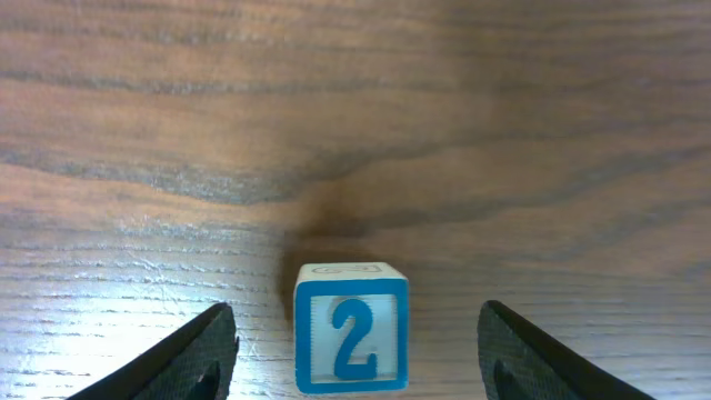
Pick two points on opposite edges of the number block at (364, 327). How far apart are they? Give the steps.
Real size: about 2.9 cm
Edges: (294, 329), (408, 326)
Size in the image = sqrt((408 - 294)^2 + (329 - 326)^2) = 114 px
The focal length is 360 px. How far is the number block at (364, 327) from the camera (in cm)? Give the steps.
Depth = focal length * real size / size in the image = 360 * 2.9 / 114 = 9.2 cm
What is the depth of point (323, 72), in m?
0.126
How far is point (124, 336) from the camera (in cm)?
11.6
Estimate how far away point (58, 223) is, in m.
0.115
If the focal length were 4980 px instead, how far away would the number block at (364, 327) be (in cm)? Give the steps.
Depth = focal length * real size / size in the image = 4980 * 2.9 / 114 = 126.7 cm
